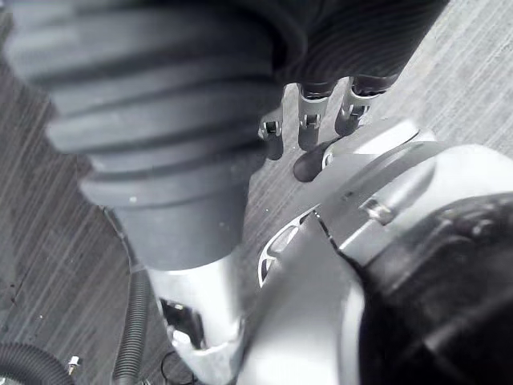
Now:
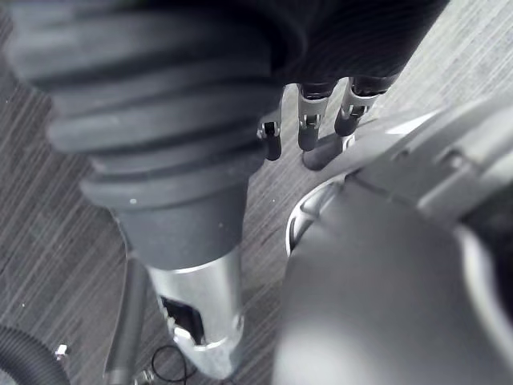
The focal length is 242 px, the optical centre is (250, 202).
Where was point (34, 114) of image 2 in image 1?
[41, 139]
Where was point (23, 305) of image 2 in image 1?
[41, 316]
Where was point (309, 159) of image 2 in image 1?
[299, 170]
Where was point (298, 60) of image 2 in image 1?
on the gripper
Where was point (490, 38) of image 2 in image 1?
[471, 40]
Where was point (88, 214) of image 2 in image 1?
[95, 230]
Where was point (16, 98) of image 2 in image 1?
[24, 125]
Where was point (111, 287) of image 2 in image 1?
[119, 297]
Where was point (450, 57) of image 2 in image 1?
[430, 62]
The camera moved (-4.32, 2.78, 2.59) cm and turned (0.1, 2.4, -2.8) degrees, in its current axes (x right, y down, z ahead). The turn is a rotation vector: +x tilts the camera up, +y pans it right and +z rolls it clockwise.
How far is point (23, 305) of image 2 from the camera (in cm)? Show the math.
Match in image 1: (41, 316)
Lens distortion: small
Corrected for the turn = (41, 316) rotated by (-0.1, -2.4, 2.8) degrees = (17, 310)
Parallax in x = 17 - 23 = -6 px, too small to triangulate
Estimated depth ~ 76.2 cm
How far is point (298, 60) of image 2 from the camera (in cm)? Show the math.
Match in image 1: it moves with the camera, so can't triangulate
Estimated depth ~ 7.2 cm
